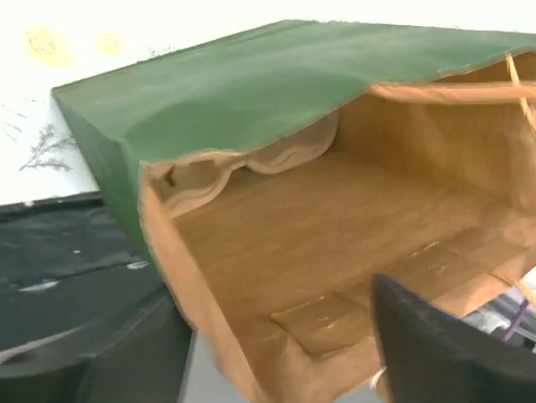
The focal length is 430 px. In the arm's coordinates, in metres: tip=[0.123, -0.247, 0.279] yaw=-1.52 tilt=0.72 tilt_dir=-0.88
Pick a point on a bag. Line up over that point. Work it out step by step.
Bag: at (422, 166)
Going straight down, the gripper lands at: (100, 131)
Error right in the image ~ 0.174 m
Error up in the image ~ -0.013 m
Image right, in the arm's axes = (cos(yaw), sin(yaw)) = (cos(-1.52), sin(-1.52)) = (0.051, -0.999)
Image up, in the arm's axes = (-sin(yaw), cos(yaw)) = (0.999, 0.051)
Move = error right * image right + error up * image up = 0.174 * (0.051, -0.999) + (-0.013) * (0.999, 0.051) = (-0.004, -0.174) m
New position = tip + move = (0.123, -0.247) + (-0.004, -0.174) = (0.119, -0.421) m
Distance to move = sqrt((-0.004)**2 + (-0.174)**2) = 0.174 m
Already lined up (within 0.02 m)? 0.174 >= 0.02, so no
